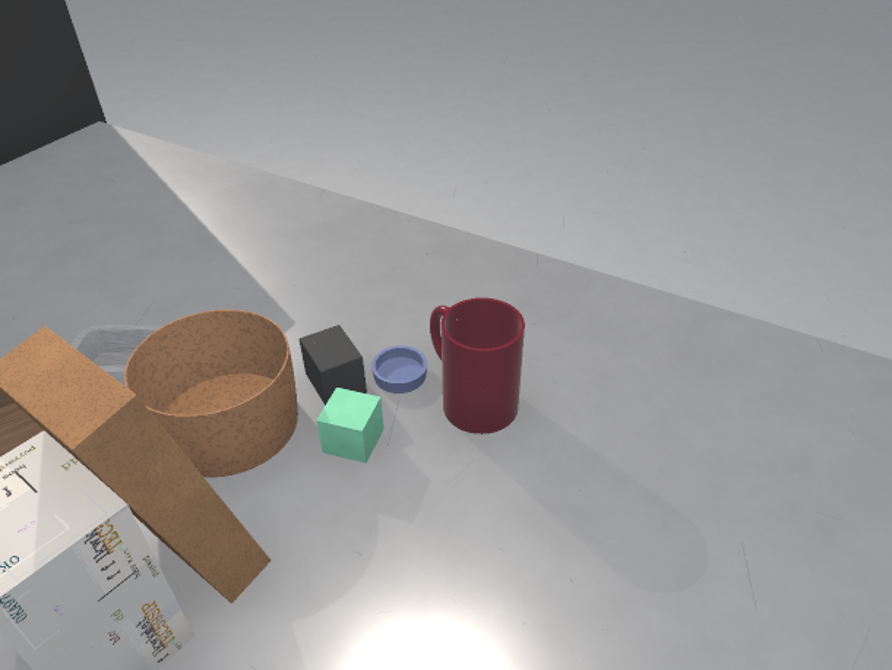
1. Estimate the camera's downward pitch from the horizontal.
40 deg
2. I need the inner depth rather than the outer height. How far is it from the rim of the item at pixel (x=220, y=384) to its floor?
7.6 centimeters
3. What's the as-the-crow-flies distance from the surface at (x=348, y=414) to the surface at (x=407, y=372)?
11.0 centimeters
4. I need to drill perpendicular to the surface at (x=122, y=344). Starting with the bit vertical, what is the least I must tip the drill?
89 deg
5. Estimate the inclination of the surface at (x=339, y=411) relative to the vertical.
90 deg
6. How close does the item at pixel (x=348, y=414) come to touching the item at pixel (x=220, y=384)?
3.2 centimeters
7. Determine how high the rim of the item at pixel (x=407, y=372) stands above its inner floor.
1.1 centimeters
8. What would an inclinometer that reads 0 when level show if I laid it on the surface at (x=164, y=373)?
87 deg
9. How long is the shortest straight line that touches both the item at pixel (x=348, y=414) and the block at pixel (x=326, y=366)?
2.0 centimeters
